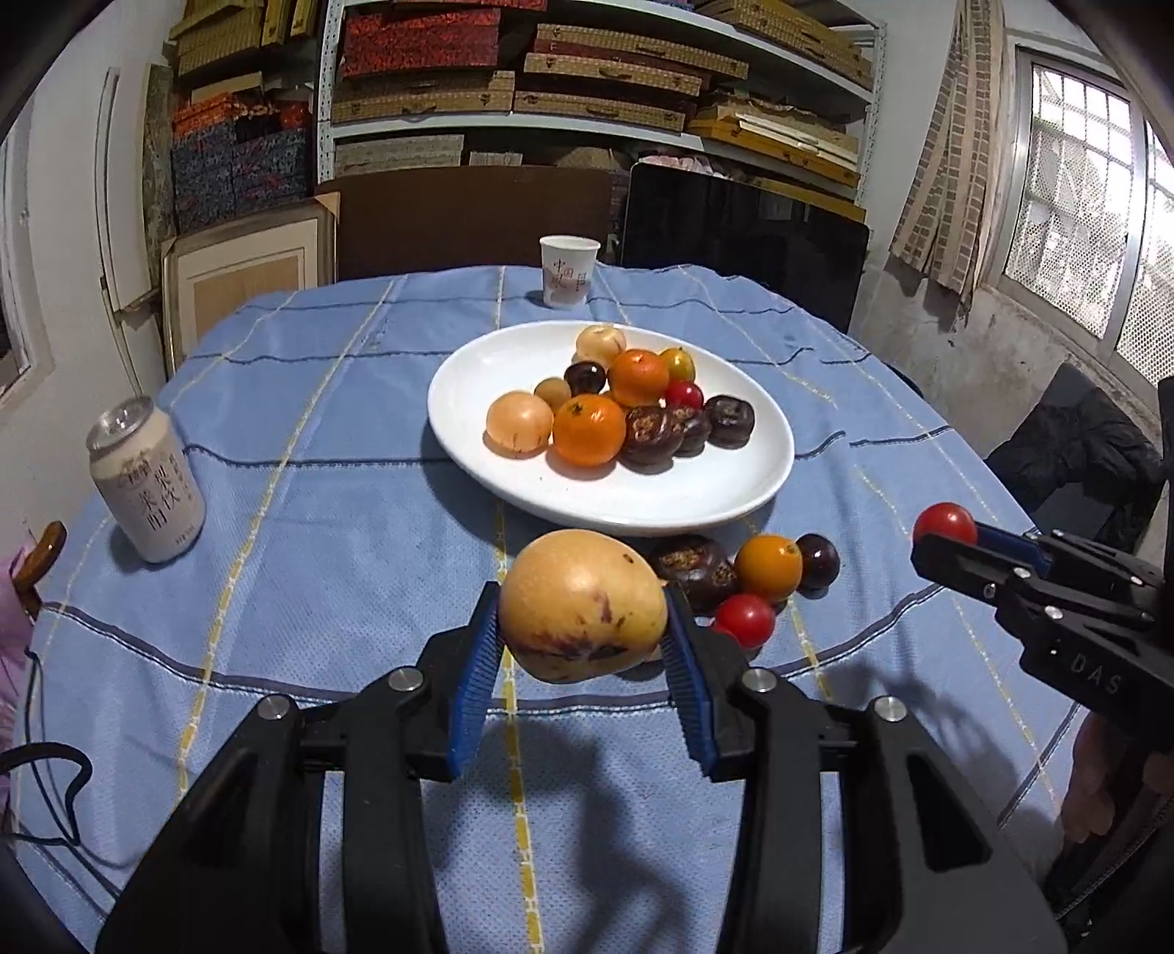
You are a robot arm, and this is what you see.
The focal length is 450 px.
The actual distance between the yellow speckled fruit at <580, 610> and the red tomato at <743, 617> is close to 131 mm.
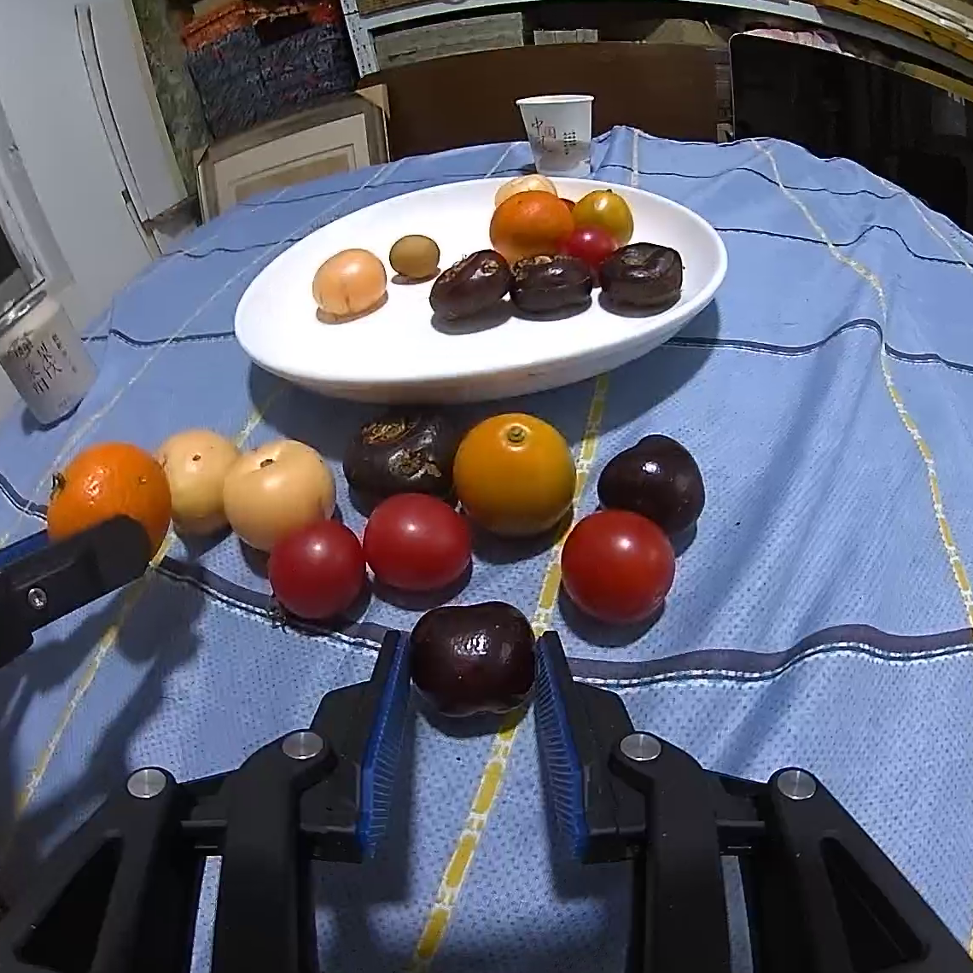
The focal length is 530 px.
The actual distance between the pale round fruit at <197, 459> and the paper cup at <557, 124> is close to 430 mm.
